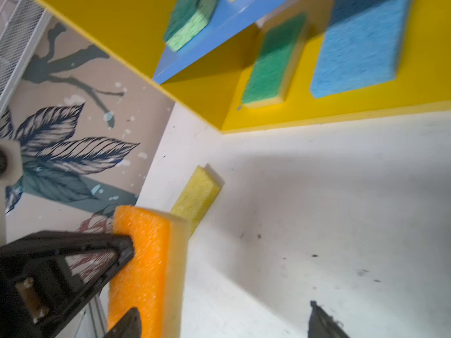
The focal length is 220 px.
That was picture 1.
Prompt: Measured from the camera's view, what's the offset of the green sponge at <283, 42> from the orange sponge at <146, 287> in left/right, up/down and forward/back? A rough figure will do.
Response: 5 inches to the right / 10 inches up / 6 inches forward

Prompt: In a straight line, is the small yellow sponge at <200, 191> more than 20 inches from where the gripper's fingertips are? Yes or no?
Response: no

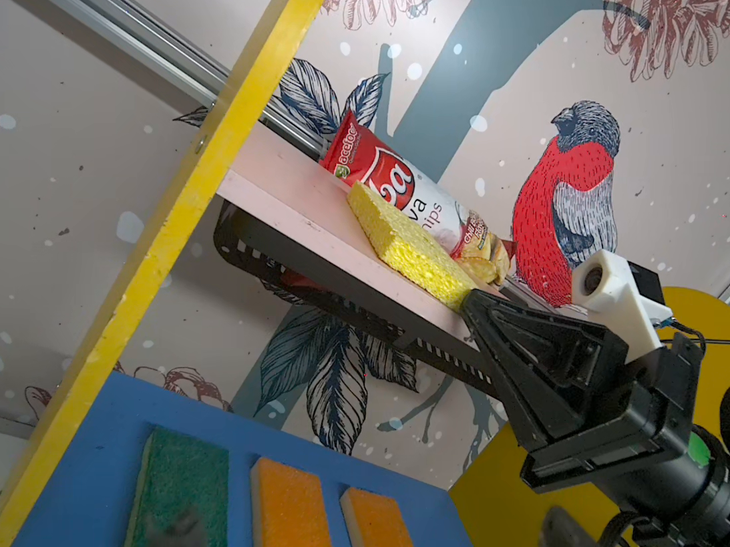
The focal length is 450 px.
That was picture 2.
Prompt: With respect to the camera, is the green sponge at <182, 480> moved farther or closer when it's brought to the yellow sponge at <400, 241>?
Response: closer

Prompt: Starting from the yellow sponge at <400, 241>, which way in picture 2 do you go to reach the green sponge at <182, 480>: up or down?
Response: down

